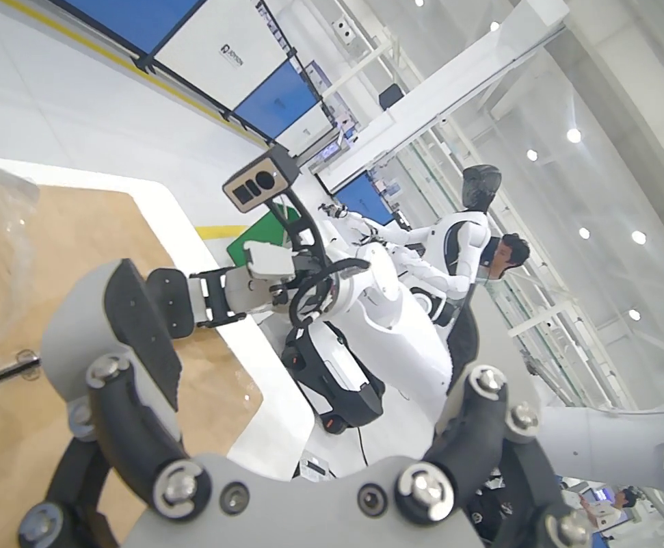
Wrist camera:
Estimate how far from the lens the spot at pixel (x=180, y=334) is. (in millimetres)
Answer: approximately 254 millimetres
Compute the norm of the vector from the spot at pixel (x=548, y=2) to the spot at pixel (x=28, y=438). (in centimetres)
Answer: approximately 570.0 centimetres
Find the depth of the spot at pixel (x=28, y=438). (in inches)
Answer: approximately 5.3 inches
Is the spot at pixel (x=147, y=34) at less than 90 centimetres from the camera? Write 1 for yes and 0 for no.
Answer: 0
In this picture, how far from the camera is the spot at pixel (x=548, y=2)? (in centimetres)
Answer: approximately 381.2 centimetres
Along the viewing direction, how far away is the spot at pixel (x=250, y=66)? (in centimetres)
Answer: approximately 327.3 centimetres
